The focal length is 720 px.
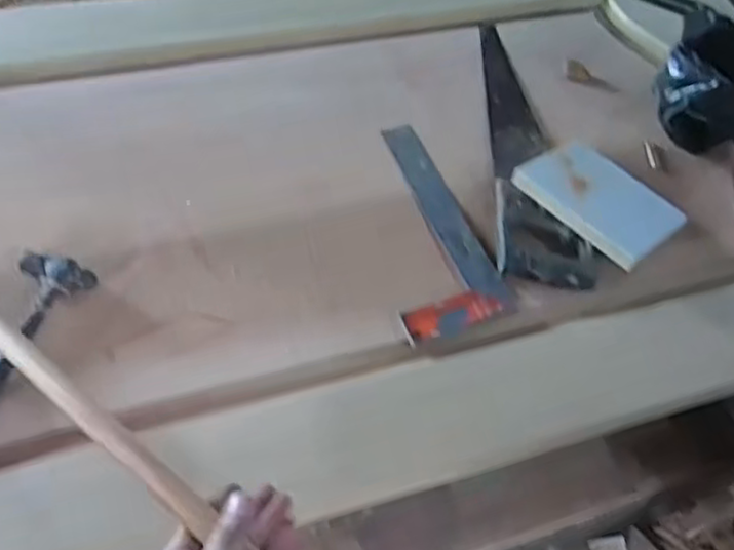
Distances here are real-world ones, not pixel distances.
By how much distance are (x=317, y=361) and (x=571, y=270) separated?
0.292 meters

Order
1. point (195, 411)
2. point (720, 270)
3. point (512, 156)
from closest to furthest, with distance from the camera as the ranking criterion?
point (195, 411), point (720, 270), point (512, 156)

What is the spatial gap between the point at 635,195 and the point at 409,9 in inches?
20.57

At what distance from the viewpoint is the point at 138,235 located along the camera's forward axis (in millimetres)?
829

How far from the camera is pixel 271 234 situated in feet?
2.745

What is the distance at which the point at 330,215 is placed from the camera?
2.790ft

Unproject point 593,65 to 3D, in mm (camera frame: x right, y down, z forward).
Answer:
(328, -302, 1010)

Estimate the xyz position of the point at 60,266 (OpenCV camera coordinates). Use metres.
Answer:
(-0.309, -0.008, 0.778)

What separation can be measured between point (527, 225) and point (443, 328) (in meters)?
0.170

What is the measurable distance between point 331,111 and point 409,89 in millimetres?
107

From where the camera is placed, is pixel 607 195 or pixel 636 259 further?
pixel 607 195

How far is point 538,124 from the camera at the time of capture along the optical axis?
937 millimetres

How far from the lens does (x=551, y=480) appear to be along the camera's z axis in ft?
2.444

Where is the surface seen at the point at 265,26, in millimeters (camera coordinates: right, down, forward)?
(-147, -373, 1119)

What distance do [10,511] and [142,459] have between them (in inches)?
6.98

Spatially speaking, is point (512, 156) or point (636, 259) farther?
point (512, 156)

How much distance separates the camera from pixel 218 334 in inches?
30.03

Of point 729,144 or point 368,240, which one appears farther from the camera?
point 729,144

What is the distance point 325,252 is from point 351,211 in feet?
0.223

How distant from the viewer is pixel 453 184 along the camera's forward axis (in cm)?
88.1

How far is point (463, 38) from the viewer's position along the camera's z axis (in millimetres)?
1026

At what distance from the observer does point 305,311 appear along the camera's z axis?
77.9 centimetres

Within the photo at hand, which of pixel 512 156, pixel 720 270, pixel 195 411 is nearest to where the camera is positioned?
pixel 195 411
